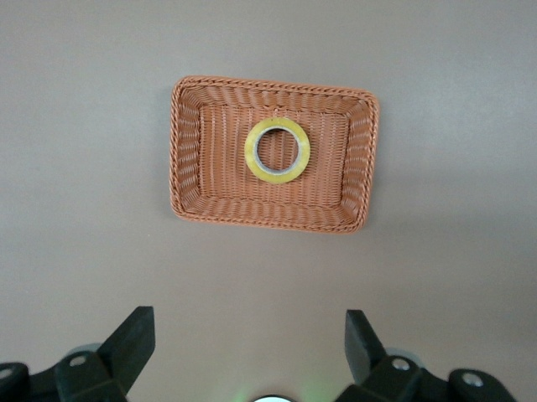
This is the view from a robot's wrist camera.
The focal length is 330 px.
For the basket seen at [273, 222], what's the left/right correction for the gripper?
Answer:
right by 14 millimeters
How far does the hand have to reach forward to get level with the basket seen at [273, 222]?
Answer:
412 millimeters
